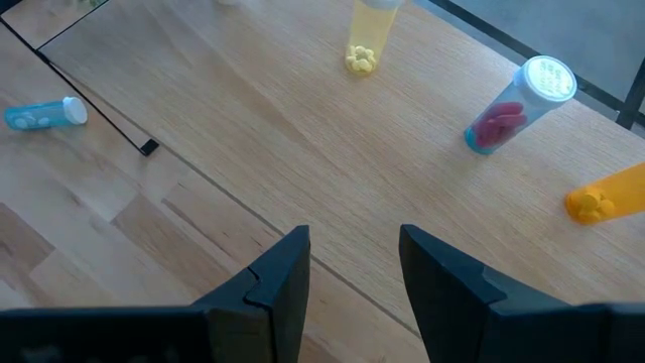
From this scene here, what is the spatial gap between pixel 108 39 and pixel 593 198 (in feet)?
1.012

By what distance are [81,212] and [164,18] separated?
0.689 feet

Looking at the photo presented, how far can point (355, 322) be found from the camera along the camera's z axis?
0.305 metres

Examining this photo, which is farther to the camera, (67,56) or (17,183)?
(17,183)

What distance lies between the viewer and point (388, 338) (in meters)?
0.302

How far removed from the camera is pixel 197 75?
20.5 cm

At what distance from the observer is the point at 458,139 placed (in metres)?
0.207

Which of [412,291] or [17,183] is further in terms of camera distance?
[17,183]

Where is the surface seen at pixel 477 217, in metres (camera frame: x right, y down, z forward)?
(0.087, 0.020, 0.190)

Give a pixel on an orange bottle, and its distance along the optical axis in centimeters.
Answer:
(604, 197), 17.7 centimeters

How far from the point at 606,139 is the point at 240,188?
0.241 meters

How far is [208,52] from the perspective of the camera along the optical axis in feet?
0.697

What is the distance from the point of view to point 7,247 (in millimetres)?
293

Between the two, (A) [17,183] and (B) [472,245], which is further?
(A) [17,183]

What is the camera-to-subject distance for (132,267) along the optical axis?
0.979 feet

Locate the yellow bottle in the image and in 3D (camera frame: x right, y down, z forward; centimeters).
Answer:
(363, 39), at (2.1, -8.6, 19.5)

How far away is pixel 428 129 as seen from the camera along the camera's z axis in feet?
0.682

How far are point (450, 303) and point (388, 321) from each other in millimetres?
260

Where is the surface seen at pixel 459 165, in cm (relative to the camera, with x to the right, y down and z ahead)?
(8.1, -1.0, 20.1)
